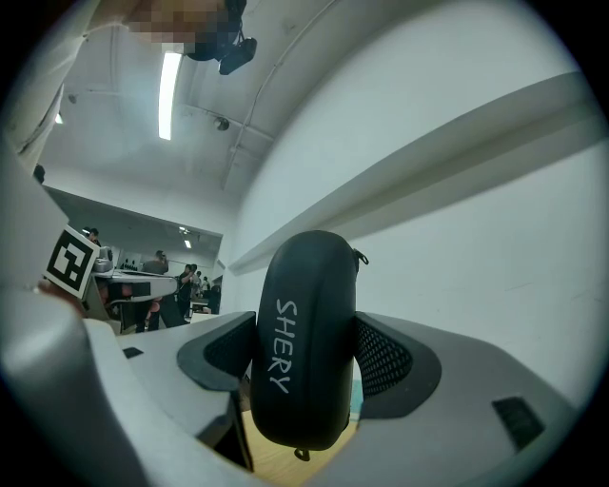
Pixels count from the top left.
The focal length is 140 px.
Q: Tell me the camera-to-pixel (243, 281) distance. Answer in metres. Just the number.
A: 2.0
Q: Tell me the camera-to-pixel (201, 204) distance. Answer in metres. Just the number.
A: 2.5
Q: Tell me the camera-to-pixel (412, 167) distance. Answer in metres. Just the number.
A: 0.4
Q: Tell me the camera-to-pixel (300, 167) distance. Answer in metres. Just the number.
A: 0.9
